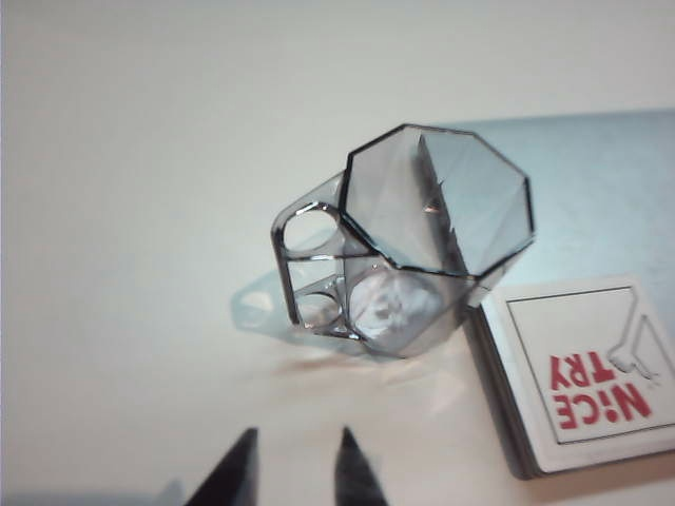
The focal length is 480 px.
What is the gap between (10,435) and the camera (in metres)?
0.225

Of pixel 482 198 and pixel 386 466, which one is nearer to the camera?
pixel 482 198

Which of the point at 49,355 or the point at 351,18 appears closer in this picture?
the point at 49,355

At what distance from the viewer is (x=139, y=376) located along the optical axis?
0.245m

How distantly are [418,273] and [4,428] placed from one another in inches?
8.27

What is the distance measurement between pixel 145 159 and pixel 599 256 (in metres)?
0.292

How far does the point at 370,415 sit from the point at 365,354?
32 mm

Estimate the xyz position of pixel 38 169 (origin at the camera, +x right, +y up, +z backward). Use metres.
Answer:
(-0.196, 0.054, -0.307)

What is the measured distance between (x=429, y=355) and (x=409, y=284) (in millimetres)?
95

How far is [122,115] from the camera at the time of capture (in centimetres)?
33.7

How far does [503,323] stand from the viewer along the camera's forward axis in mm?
255

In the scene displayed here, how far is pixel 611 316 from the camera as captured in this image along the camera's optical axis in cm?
26.3

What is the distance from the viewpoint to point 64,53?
36.4 cm

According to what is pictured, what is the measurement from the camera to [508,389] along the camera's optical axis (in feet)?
0.788

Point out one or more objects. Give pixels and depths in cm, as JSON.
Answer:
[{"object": "white sticker", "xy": [591, 364], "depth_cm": 24.8}]

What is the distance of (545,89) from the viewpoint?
0.390 meters

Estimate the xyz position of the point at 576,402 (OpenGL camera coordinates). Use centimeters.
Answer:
(11.3, -7.3, -23.7)
